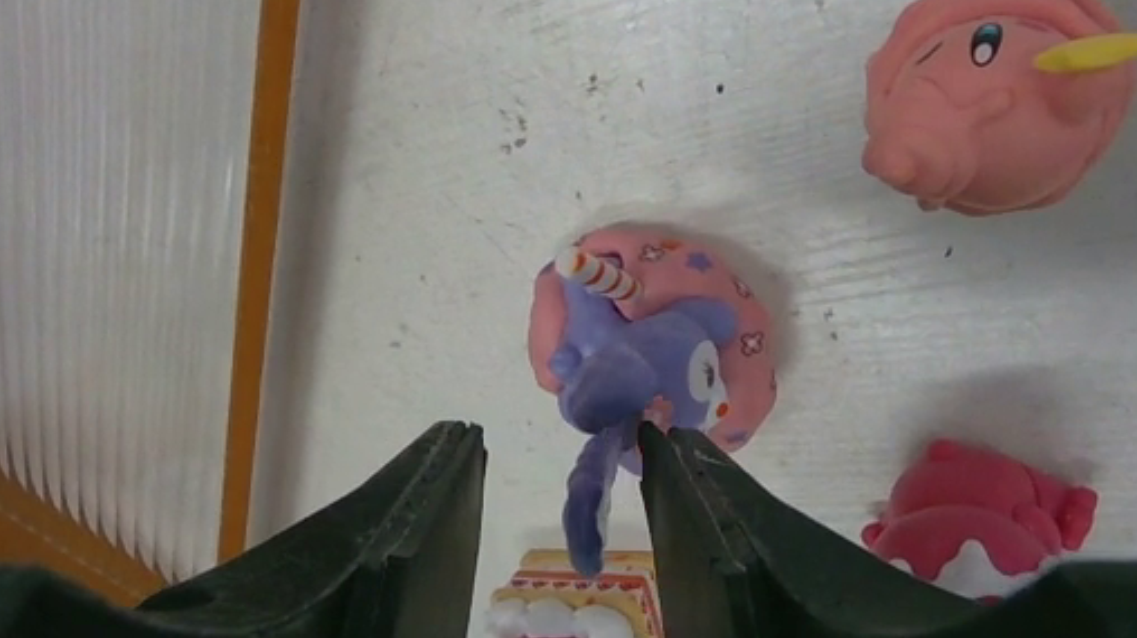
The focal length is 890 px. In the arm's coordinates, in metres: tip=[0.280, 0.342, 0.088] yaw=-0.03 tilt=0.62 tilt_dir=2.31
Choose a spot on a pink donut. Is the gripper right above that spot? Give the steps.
Pink donut: at (674, 267)
Spot straight below the gripper: (661, 275)
Error right in the picture ≈ 0.001 m
Error up in the picture ≈ 0.000 m
Picture right, in the arm's axes = (cos(yaw), sin(yaw)) = (cos(-0.03), sin(-0.03)) = (1.000, -0.030)
Picture up, in the arm's axes = (-sin(yaw), cos(yaw)) = (0.030, 1.000)
Move = error right × picture right + error up × picture up = 0.001 × (1.000, -0.030) + 0.000 × (0.030, 1.000) = (0.001, 0.000) m
Target = tip + move = (0.280, 0.342) + (0.001, 0.000) = (0.281, 0.342) m
Length of the move = √(0.001² + 0.000²) = 0.001 m
Lined up (within 0.02 m)? 0.001 < 0.02, so yes
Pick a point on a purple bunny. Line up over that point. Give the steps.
Purple bunny: at (614, 363)
Spot straight below the gripper: (661, 275)
Error right in the picture ≈ 0.002 m
Error up in the picture ≈ -0.005 m
Picture right, in the arm's axes = (cos(yaw), sin(yaw)) = (cos(-0.03), sin(-0.03)) = (1.000, -0.030)
Picture up, in the arm's axes = (-sin(yaw), cos(yaw)) = (0.030, 1.000)
Move = error right × picture right + error up × picture up = 0.002 × (1.000, -0.030) + (-0.005) × (0.030, 1.000) = (0.002, -0.005) m
Target = tip + move = (0.280, 0.342) + (0.002, -0.005) = (0.282, 0.337) m
Length of the move = √(0.002² + (-0.005)²) = 0.005 m
Lined up before moving (within 0.02 m)? 0.005 < 0.02, so yes
